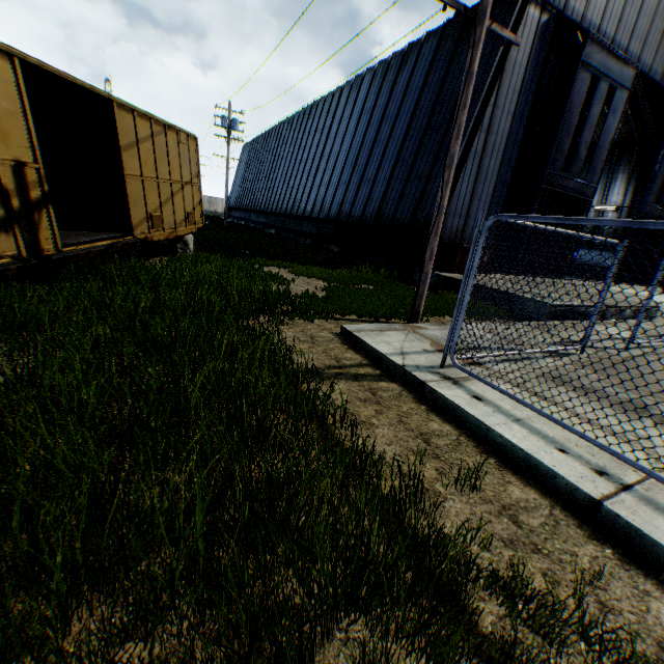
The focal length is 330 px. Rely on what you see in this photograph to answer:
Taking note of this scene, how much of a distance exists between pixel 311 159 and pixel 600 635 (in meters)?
29.5

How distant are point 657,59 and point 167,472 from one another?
27611 millimetres

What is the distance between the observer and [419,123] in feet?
52.2

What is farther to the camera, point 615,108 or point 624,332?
point 615,108

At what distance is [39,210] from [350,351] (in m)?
6.09

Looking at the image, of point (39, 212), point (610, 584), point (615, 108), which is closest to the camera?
point (610, 584)

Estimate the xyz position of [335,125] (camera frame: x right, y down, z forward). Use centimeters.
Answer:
(26, -1499, 2405)

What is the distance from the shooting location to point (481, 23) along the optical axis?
5.88 metres

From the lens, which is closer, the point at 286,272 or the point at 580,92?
the point at 286,272

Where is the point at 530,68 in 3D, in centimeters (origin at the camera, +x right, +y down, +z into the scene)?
(828, -1096, 1384)

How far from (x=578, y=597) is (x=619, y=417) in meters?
3.07

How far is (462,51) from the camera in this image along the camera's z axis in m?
14.4

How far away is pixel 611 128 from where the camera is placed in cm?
1705

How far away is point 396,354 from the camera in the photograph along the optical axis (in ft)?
17.1

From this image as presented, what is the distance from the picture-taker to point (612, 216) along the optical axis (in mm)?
30094

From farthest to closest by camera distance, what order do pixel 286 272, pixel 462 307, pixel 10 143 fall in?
pixel 286 272 → pixel 10 143 → pixel 462 307

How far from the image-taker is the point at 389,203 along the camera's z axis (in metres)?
16.7

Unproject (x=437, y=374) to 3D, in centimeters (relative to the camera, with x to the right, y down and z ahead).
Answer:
(149, 59, 468)

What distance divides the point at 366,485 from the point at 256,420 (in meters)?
1.04

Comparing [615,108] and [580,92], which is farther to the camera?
[615,108]

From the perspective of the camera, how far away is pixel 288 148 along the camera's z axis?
3191 cm

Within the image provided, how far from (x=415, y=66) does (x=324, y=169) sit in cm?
867

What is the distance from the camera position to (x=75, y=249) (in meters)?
6.76
